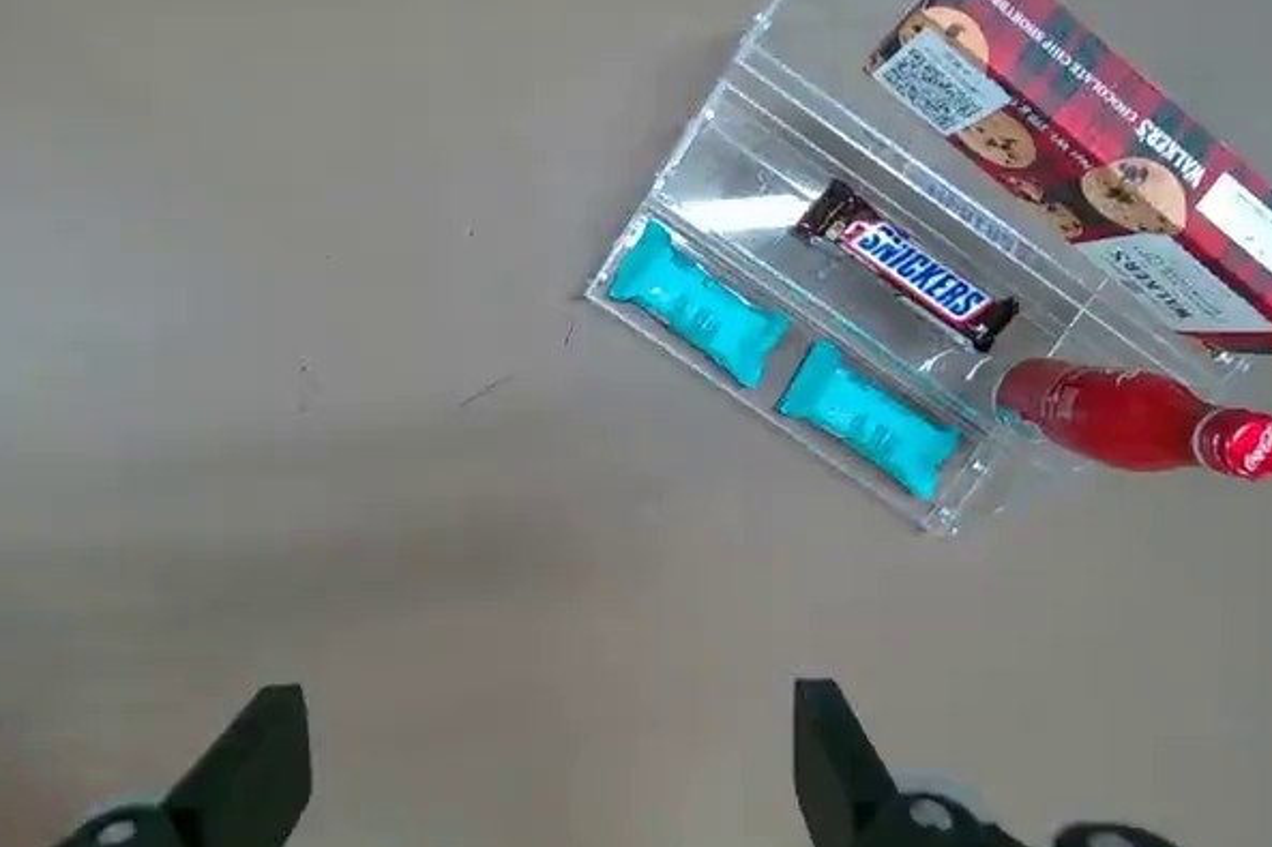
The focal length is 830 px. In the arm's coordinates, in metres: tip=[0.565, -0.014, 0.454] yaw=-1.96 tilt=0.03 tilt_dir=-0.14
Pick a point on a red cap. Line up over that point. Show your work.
Red cap: pixel (1240, 442)
Going straight down, the gripper lands at: (598, 416)
Gap right in the image ~ 0.268 m
Gap up in the image ~ 0.017 m, ignoring height (the point only appears below the landing spot because of the viewpoint)
Image right, in the arm's axes = (cos(yaw), sin(yaw)) = (cos(-1.96), sin(-1.96)) = (-0.379, -0.925)
Image up, in the arm's axes = (-sin(yaw), cos(yaw)) = (0.925, -0.379)
Move = gap right * image right + gap up * image up = 0.268 * (-0.379, -0.925) + 0.017 * (0.925, -0.379) = (-0.086, -0.254) m
Target = tip + move = (0.565, -0.014) + (-0.086, -0.254) = (0.479, -0.268) m
Length of the move = sqrt((-0.086)**2 + (-0.254)**2) = 0.268 m
Lined up before the move (within 0.02 m)? 0.268 >= 0.02, so no
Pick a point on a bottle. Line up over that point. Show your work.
Bottle: pixel (1131, 421)
Going straight down, the gripper lands at: (598, 416)
Gap right in the image ~ 0.258 m
Gap up in the image ~ 0.019 m
Image right, in the arm's axes = (cos(yaw), sin(yaw)) = (cos(-1.96), sin(-1.96)) = (-0.379, -0.925)
Image up, in the arm's axes = (-sin(yaw), cos(yaw)) = (0.925, -0.379)
Move = gap right * image right + gap up * image up = 0.258 * (-0.379, -0.925) + 0.019 * (0.925, -0.379) = (-0.080, -0.246) m
Target = tip + move = (0.565, -0.014) + (-0.080, -0.246) = (0.485, -0.260) m
Length of the move = sqrt((-0.080)**2 + (-0.246)**2) = 0.259 m
Lined up before the move (within 0.02 m)? 0.259 >= 0.02, so no
